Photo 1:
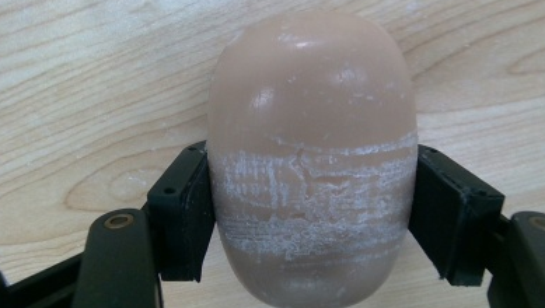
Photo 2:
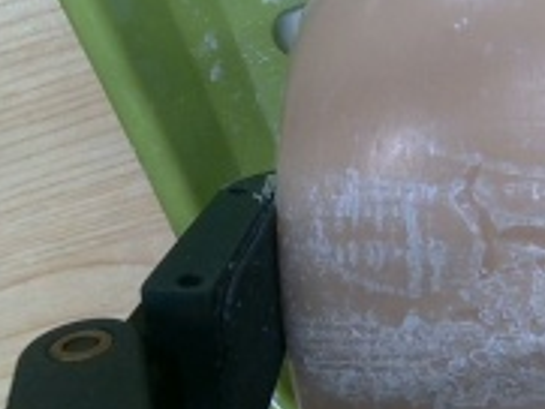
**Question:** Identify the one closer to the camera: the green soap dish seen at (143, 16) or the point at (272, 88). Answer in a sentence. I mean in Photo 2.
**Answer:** It's the green soap dish seen at (143, 16).

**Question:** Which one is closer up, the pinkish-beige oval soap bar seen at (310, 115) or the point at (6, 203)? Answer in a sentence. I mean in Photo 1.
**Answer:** The pinkish-beige oval soap bar seen at (310, 115) is closer.

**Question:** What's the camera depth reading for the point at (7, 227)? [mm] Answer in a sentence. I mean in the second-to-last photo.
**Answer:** Its depth is about 125 millimetres.

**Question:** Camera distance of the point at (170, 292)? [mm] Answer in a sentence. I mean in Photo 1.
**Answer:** It's about 132 millimetres away.

